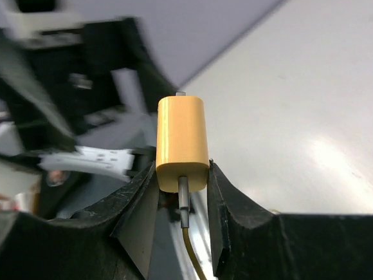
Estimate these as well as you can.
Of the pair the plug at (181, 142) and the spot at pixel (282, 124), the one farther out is the spot at pixel (282, 124).
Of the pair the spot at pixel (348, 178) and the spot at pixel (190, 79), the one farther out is the spot at pixel (190, 79).
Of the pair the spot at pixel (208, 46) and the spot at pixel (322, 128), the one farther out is the spot at pixel (208, 46).
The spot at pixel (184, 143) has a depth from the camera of 13.0 centimetres.
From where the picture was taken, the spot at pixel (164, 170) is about 12.8 centimetres away.
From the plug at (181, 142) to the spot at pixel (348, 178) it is 40.8 centimetres.
